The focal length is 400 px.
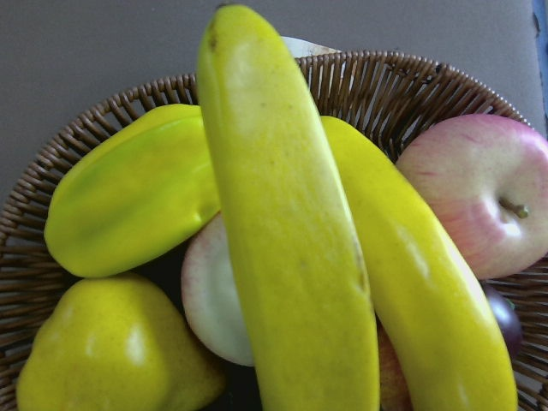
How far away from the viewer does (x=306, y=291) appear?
3.87 inches

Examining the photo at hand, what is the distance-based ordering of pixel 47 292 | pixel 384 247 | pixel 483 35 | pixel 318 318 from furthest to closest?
pixel 483 35 > pixel 47 292 > pixel 384 247 > pixel 318 318

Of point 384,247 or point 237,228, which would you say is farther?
point 384,247

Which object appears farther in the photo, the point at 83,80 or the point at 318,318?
the point at 83,80

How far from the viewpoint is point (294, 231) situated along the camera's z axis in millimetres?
99

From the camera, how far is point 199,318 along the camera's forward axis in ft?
0.54

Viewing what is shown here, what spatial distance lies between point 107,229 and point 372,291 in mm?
114

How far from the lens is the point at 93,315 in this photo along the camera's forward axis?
0.530 feet

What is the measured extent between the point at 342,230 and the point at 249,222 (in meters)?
0.02

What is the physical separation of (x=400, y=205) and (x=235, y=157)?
86 mm

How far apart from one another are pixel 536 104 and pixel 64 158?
30.2 centimetres

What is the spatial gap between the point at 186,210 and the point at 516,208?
0.482 feet

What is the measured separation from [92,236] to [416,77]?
0.19 meters

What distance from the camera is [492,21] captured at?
0.28 meters

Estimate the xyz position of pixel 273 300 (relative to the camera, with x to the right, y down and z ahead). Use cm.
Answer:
(0.0, 2.4, 10.0)

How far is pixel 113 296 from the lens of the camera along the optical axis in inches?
6.62

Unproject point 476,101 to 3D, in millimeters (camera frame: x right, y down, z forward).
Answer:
(116, -59, 227)

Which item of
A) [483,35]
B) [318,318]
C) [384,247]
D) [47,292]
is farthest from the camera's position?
[483,35]

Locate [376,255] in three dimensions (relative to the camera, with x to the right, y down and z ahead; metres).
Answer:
(0.040, 0.020, 0.157)

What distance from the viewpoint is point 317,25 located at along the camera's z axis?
26.5 centimetres

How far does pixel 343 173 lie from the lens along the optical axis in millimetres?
178

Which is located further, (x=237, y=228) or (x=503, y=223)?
(x=503, y=223)

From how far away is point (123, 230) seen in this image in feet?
0.56
